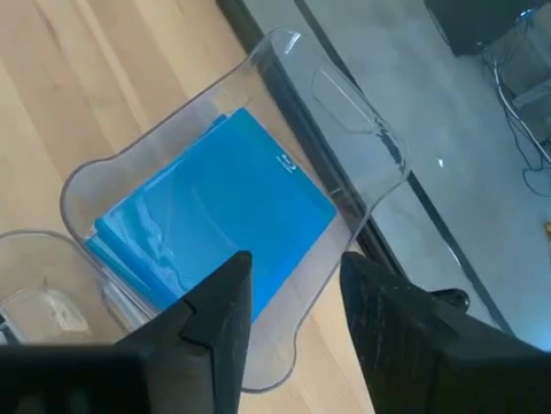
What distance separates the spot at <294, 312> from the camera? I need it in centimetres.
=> 35 centimetres.
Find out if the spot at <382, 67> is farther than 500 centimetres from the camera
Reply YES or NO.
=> NO.
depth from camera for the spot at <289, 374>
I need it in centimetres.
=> 33 centimetres.
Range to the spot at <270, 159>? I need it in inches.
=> 14 inches.
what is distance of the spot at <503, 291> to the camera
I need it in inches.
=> 77 inches.
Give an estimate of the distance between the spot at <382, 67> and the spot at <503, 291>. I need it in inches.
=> 52 inches.
